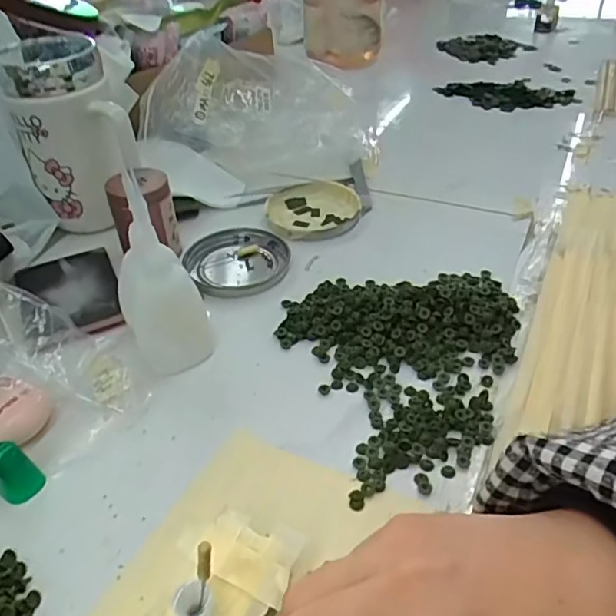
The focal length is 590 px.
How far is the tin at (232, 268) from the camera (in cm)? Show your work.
Endpoints: (185, 269), (289, 248)
Physical size ~ 8.1 cm
Size in the image = sqrt((289 - 185)**2 + (269 - 248)**2) = 106 px
Depth = focal length * physical size / size in the image = 590 * 8.1 / 106 = 45.1 cm
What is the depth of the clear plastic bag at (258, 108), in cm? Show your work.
Endpoints: (160, 73), (377, 162)
Physical size ~ 22.8 cm
Size in the image = sqrt((377 - 160)**2 + (162 - 73)**2) = 235 px
Depth = focal length * physical size / size in the image = 590 * 22.8 / 235 = 57.2 cm
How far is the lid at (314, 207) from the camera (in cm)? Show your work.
Endpoints: (267, 221), (360, 201)
Physical size ~ 8.1 cm
Size in the image = sqrt((360 - 267)**2 + (221 - 201)**2) = 95 px
Depth = focal length * physical size / size in the image = 590 * 8.1 / 95 = 50.3 cm
